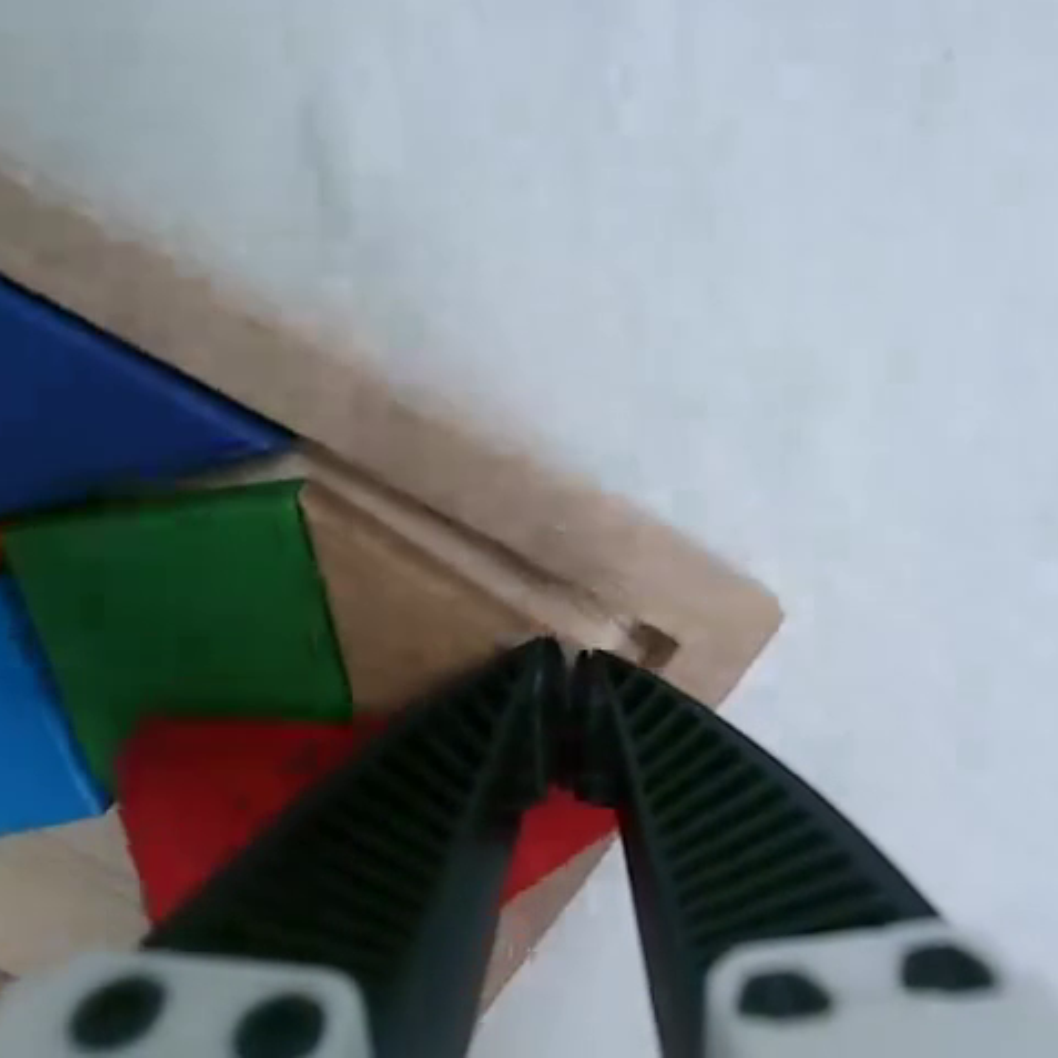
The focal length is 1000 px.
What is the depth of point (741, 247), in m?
0.117
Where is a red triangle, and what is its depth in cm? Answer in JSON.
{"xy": [198, 781], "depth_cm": 12.4}
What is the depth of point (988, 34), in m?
0.108
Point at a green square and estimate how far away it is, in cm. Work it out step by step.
Position in the image: (180, 604)
Edge pixels: (50, 660), (320, 582)
Apparent size = sqrt((320 - 50)^2 + (660 - 582)^2) = 281 px
Physical size: about 3.6 cm
Distance = focal length * physical size / apparent size = 1000 * 3.6 / 281 = 12.8 cm
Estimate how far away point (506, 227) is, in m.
0.117
